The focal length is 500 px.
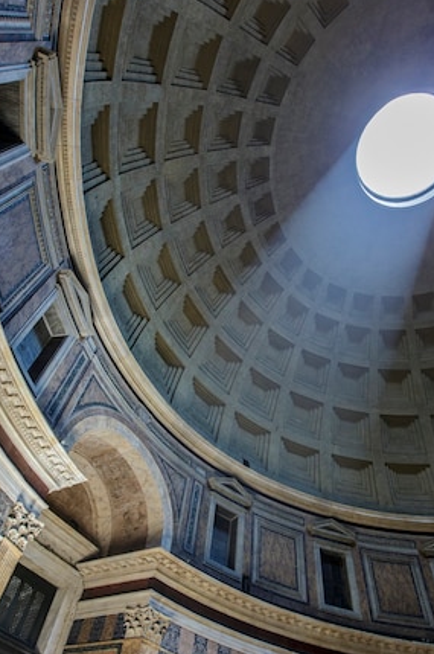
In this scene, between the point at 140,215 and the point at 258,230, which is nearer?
the point at 140,215

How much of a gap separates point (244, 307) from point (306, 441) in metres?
5.60

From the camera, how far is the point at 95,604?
464 inches

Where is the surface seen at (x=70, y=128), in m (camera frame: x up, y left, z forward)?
(3.86, 2.87, 10.15)

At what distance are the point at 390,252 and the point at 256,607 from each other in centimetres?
1448

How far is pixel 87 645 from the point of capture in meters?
11.2

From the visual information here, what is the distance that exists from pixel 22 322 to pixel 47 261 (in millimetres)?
1667

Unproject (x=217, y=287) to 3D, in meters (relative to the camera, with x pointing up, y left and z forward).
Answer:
(1.37, 0.00, 17.98)

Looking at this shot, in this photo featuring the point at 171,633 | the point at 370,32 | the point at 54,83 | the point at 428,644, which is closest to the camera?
the point at 54,83

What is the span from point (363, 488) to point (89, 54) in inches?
636

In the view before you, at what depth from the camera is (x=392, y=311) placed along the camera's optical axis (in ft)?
68.6

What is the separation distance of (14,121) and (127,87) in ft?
14.2

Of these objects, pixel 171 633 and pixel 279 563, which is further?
pixel 279 563

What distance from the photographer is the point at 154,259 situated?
1568 centimetres

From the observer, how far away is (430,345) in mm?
20751

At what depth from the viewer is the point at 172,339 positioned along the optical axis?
16.4m

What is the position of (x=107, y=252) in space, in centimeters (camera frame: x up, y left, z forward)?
(201, 299, 1391)

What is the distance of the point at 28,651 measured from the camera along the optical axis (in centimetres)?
1117

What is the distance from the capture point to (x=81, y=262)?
11586 mm

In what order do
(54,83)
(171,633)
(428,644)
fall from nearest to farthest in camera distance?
(54,83), (171,633), (428,644)

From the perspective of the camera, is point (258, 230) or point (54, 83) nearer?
point (54, 83)

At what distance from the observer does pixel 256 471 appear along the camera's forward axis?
16.3m

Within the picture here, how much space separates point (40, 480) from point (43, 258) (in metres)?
4.39
